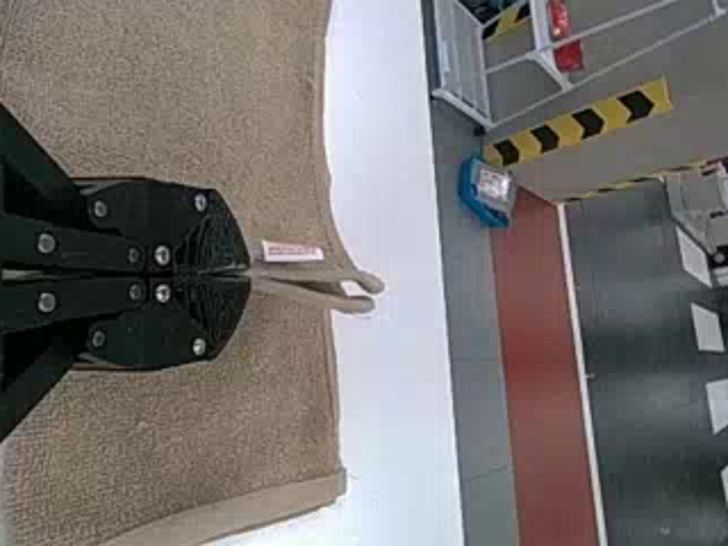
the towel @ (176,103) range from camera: 1 ft
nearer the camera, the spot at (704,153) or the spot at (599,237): The spot at (704,153)
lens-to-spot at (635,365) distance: 12 ft
